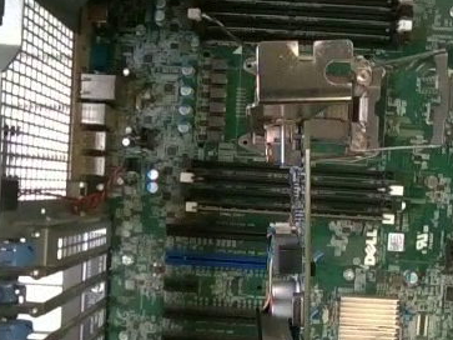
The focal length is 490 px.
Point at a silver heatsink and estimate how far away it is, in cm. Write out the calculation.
Position in the image: (367, 325)
Endpoints: (338, 326), (399, 329)
Apparent size = sqrt((399 - 338)**2 + (329 - 326)**2) = 61 px
Physical size ~ 4.4 cm
Depth = focal length * physical size / apparent size = 490 * 4.4 / 61 = 35.3 cm
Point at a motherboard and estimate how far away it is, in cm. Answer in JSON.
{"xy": [432, 219], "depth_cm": 35.5}
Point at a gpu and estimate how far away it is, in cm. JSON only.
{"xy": [302, 268], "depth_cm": 14.6}
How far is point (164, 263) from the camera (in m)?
0.366
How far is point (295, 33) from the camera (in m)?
0.352
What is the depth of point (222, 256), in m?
0.362
